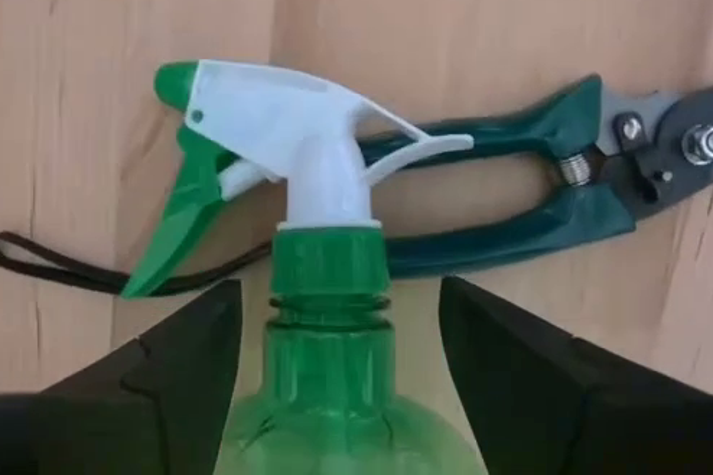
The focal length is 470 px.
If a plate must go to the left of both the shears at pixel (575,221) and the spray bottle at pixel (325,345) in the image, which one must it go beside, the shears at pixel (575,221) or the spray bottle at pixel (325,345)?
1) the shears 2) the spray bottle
2
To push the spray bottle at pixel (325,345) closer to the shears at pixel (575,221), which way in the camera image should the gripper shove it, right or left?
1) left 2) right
2
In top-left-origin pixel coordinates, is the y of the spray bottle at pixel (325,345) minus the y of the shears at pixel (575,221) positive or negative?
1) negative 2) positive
2
